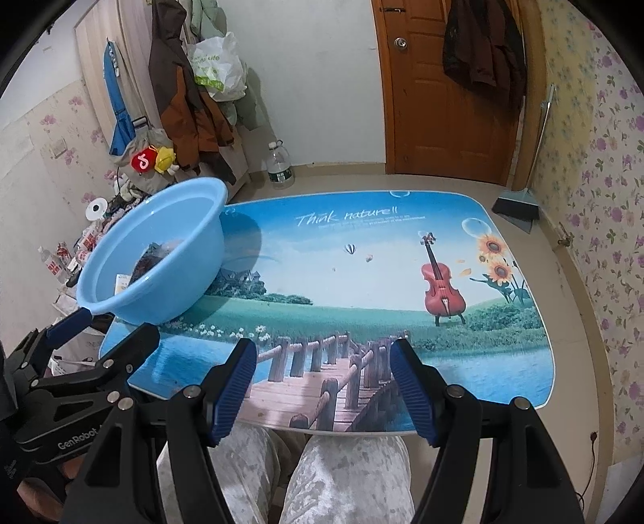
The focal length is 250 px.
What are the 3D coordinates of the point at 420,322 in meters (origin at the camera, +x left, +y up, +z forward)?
(-0.099, -0.047, 0.233)

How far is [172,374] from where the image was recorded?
0.22 metres

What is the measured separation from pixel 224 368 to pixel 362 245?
0.26 m

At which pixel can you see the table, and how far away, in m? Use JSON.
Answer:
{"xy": [382, 258], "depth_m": 0.300}

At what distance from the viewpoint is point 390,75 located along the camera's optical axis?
1024 mm

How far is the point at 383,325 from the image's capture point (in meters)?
0.24

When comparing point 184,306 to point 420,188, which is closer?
point 184,306

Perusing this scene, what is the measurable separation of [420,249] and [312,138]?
1465 mm

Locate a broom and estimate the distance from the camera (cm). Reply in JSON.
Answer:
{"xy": [519, 202], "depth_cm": 101.7}

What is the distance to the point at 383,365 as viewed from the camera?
209mm

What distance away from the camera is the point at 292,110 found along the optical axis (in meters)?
1.31

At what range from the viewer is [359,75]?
3.507 feet

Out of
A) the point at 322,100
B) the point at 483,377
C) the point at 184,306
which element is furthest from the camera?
the point at 322,100

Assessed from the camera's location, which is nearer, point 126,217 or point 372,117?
point 126,217

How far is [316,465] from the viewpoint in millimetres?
200

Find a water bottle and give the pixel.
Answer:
[280,165]

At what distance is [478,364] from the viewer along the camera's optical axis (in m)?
0.19

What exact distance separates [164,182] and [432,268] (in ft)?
3.68

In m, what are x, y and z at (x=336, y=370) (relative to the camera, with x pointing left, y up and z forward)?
(-0.012, -0.086, 0.213)
